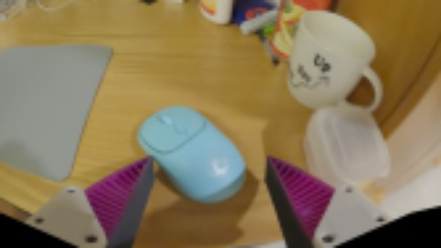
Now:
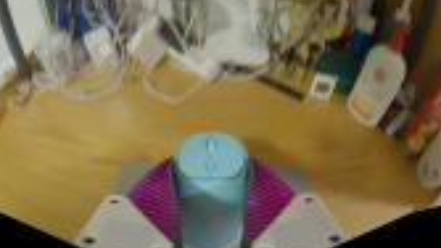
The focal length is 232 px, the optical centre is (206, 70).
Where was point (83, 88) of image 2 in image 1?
[5, 13]
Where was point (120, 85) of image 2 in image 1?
[26, 8]
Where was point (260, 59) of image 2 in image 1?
out of view
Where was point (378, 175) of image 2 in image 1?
[207, 67]
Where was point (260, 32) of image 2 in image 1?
out of view
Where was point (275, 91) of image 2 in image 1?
out of view
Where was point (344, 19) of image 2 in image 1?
out of view
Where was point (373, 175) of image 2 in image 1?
[198, 65]
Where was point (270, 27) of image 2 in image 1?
out of view
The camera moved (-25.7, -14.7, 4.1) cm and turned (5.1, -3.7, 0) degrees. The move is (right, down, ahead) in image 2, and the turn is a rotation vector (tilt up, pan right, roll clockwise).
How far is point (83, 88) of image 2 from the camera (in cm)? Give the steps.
Match in image 1: (5, 13)
Lens distortion: too large to triangulate
Estimated depth ≈ 42.4 cm
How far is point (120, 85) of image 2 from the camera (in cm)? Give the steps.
Match in image 1: (26, 8)
Lens distortion: too large to triangulate
Estimated depth ≈ 43.6 cm
